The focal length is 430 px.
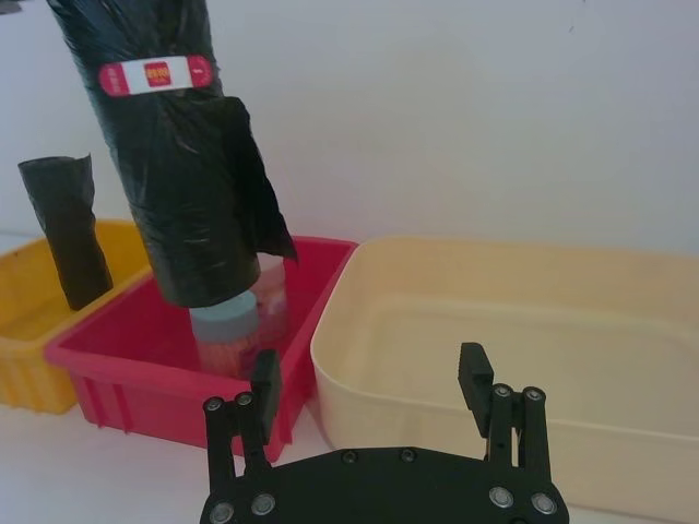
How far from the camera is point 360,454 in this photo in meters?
0.11

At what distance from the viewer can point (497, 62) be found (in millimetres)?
431

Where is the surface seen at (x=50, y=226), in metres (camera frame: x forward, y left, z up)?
(0.420, 0.294, 0.034)

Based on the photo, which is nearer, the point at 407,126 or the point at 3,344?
the point at 3,344

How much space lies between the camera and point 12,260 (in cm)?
44.4

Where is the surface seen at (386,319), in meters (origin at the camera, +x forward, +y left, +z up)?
(0.457, -0.038, -0.061)

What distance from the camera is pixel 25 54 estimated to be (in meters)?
0.55

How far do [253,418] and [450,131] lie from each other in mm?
406

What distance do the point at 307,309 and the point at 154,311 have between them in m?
0.15

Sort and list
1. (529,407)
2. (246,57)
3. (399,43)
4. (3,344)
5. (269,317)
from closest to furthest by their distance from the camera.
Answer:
(529,407), (3,344), (269,317), (399,43), (246,57)

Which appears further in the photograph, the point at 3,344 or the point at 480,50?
the point at 480,50

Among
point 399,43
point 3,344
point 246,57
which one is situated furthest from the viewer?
point 246,57

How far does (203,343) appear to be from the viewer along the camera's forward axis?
315 mm

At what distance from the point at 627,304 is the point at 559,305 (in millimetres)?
65

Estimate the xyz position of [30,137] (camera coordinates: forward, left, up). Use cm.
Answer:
(60.2, 45.1, 17.6)

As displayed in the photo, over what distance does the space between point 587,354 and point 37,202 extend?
0.54 metres

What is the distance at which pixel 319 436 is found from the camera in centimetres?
31.5

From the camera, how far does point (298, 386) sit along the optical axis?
0.30 metres

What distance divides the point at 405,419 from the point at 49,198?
1.271ft

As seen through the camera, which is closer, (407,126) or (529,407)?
(529,407)

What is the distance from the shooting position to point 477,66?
43.6cm

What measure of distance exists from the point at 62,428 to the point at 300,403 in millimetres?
180

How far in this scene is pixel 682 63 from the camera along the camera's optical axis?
1.307 feet
